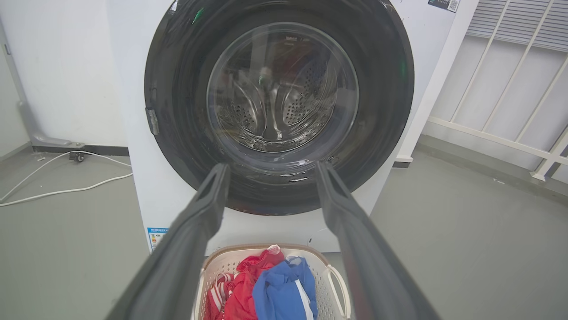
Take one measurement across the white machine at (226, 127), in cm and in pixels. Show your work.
Physical span ~ 55.2 cm
Opposite edges: (125, 127), (404, 127)
Span in the image = 404 - 125 = 279 px
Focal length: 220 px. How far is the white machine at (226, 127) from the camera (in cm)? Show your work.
Distance = focal length * physical span / span in the image = 220 * 55.2 / 279 = 43.5 cm
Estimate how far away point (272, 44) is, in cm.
39.2
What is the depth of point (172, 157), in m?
0.42
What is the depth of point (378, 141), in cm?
46.1
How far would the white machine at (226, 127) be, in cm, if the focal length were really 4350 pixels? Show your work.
Distance = focal length * physical span / span in the image = 4350 * 55.2 / 279 = 860.6 cm
